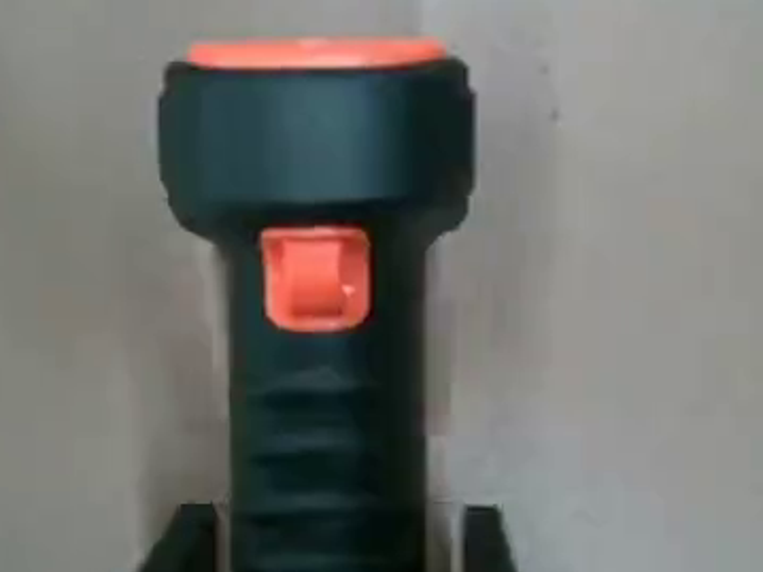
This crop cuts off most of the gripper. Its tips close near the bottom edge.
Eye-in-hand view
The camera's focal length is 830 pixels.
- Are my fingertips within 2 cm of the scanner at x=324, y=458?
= Nope.
